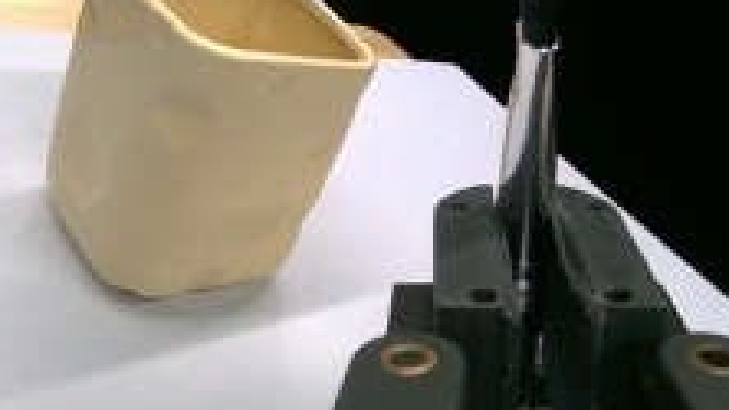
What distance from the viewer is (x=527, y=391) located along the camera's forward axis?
0.320 ft

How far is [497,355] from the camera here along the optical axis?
80mm

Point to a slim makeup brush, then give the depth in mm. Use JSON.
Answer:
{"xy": [536, 60], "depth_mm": 90}

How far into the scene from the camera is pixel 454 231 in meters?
0.096

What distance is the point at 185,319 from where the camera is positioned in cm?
27.7

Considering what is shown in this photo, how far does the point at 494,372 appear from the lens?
81 mm

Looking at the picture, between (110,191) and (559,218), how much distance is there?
7.50 inches

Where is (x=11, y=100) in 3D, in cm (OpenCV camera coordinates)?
(-16.0, -4.8, 34.6)

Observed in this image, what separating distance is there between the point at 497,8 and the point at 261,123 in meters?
1.146

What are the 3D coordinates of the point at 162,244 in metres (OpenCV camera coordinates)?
(-0.068, 0.014, 0.254)

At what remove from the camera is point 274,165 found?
25.5cm

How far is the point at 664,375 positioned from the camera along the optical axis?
0.222 ft

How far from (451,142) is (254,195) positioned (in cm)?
26.7

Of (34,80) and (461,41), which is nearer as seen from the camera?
(34,80)

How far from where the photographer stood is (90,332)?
25.7 centimetres

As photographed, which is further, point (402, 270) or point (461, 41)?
point (461, 41)

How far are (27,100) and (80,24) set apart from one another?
0.372 feet
